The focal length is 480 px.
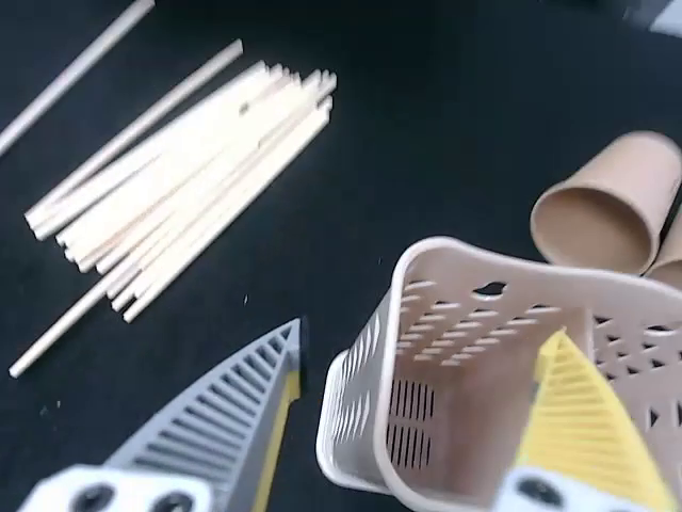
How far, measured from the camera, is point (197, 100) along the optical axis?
1.245ft

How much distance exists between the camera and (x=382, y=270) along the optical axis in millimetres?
333

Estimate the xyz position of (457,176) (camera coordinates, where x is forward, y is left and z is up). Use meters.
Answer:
(0.371, -0.090, 0.061)

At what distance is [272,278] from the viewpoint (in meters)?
0.322

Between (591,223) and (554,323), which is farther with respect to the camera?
(591,223)

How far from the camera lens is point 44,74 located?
0.375 m

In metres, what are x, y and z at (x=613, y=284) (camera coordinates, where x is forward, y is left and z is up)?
(0.152, -0.086, -0.009)

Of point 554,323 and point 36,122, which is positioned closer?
point 554,323

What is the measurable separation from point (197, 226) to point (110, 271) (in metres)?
0.062

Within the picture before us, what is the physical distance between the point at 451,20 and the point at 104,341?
0.394 meters

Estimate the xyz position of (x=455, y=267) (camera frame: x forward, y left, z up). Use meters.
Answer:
(0.158, -0.038, -0.004)

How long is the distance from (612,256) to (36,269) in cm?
38.1

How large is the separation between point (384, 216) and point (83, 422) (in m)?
0.229

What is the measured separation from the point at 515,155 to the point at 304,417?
259mm

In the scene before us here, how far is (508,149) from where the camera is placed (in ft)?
1.269

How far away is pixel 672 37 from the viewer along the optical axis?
46.2 cm

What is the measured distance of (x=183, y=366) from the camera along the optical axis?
0.286 meters

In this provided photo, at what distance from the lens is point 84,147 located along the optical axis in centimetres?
35.1

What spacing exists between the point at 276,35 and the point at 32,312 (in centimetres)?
28.8

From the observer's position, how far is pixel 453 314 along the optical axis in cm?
19.2

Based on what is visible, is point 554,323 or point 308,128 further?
point 308,128
